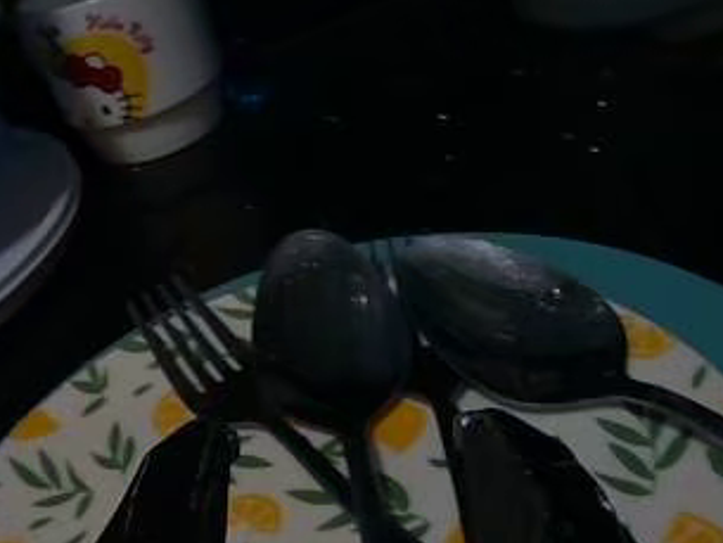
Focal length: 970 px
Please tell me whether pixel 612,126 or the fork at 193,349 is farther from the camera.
pixel 612,126
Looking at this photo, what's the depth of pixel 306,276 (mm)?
256 mm
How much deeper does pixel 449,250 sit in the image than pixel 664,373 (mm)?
40 mm
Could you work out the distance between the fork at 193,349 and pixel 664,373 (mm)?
129 mm
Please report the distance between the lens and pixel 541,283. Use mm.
250 mm
